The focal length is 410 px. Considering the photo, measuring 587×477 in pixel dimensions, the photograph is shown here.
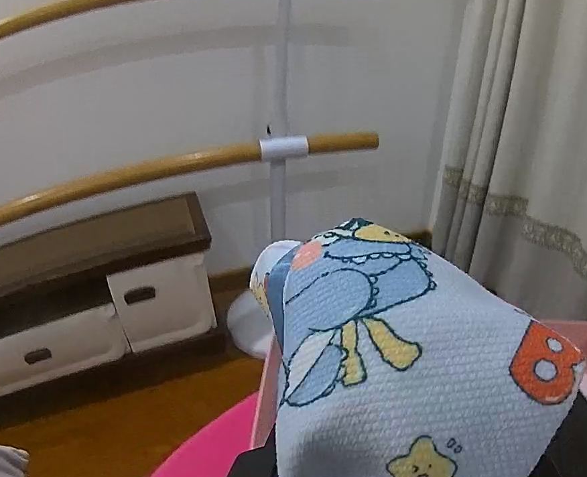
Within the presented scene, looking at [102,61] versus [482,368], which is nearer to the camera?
[482,368]

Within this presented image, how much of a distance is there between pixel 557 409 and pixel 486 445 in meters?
0.018

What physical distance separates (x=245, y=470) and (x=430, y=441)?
0.151 feet

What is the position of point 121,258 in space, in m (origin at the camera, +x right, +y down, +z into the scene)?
(-0.488, 0.045, 1.132)

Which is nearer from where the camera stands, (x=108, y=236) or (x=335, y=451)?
(x=335, y=451)

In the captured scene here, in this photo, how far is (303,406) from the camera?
8.5 centimetres

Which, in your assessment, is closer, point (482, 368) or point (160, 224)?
point (482, 368)

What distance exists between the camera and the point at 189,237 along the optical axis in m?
1.203

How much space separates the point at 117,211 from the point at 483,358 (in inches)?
56.56

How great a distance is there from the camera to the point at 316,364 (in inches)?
3.52

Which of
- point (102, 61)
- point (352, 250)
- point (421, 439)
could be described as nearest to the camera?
point (421, 439)

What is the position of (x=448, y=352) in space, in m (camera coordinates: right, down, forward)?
(0.031, 0.023, 0.079)

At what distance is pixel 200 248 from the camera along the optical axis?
120.3 cm

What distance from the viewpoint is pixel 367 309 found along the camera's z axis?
0.303 feet

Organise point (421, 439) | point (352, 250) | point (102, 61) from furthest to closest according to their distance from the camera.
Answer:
point (102, 61) → point (352, 250) → point (421, 439)

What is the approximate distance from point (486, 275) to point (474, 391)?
1.793m

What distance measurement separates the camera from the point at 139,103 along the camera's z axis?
1207 millimetres

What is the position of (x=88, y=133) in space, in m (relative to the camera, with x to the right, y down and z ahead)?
(-0.657, -0.338, 1.206)

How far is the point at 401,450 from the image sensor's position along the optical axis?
73 millimetres

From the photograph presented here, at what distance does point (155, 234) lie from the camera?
1.222 meters

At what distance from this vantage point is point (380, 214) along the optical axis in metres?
1.664

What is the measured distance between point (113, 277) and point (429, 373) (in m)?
1.189

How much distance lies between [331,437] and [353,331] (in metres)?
0.023
